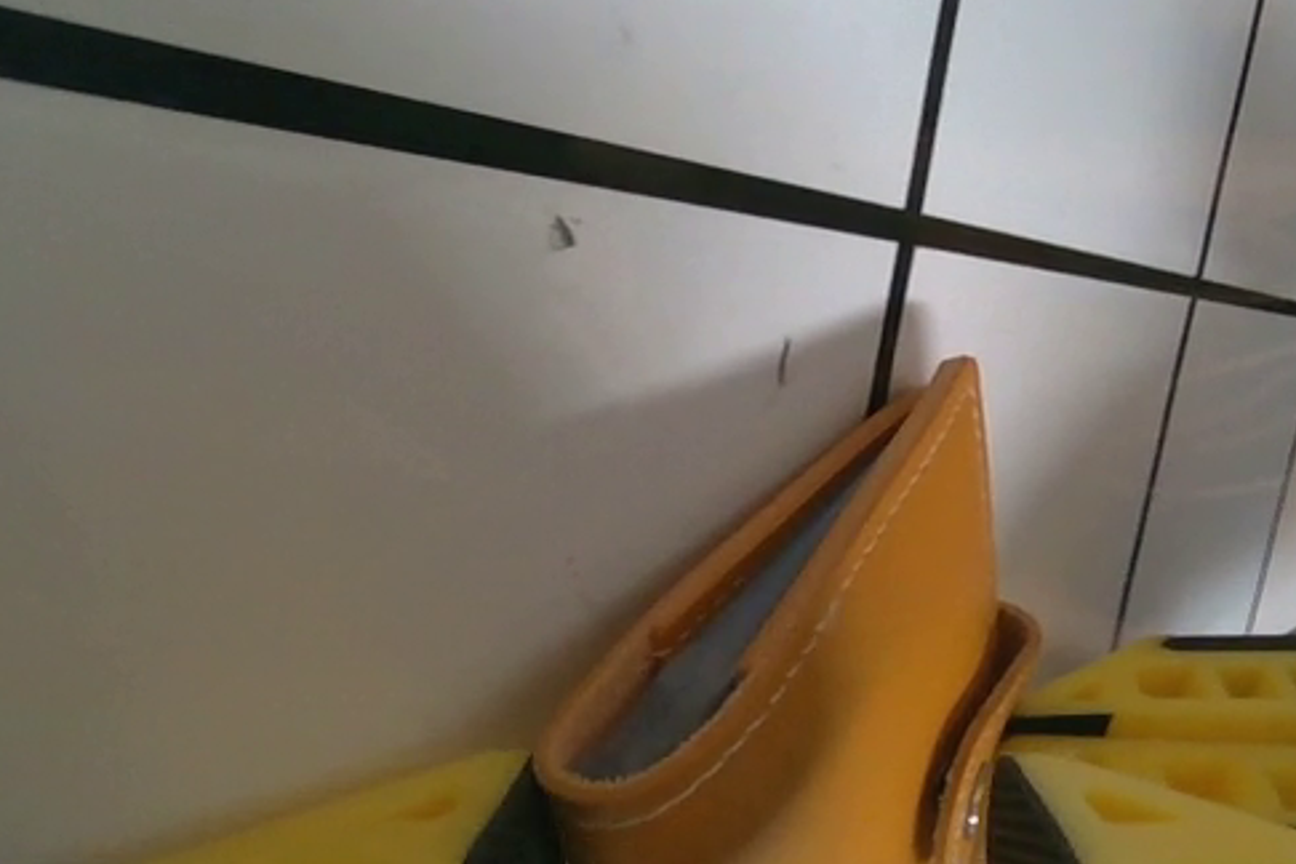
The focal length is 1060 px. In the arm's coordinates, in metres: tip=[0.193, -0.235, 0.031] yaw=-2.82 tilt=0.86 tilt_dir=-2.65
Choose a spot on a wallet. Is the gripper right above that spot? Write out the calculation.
Wallet: at (761, 772)
Going straight down, the gripper lands at: (774, 800)
Error right in the image ≈ -0.002 m
Error up in the image ≈ 0.004 m
Image right, in the arm's axes = (cos(yaw), sin(yaw)) = (cos(-2.82), sin(-2.82)) = (-0.949, -0.316)
Image up, in the arm's axes = (-sin(yaw), cos(yaw)) = (0.316, -0.949)
Move = error right × image right + error up × image up = -0.002 × (-0.949, -0.316) + 0.004 × (0.316, -0.949) = (0.003, -0.003) m
Goal = tip + move = (0.193, -0.235) + (0.003, -0.003) = (0.196, -0.238) m
Length of the move = √(0.003² + (-0.003)²) = 0.004 m
Lined up (within 0.02 m)? 0.004 < 0.02, so yes
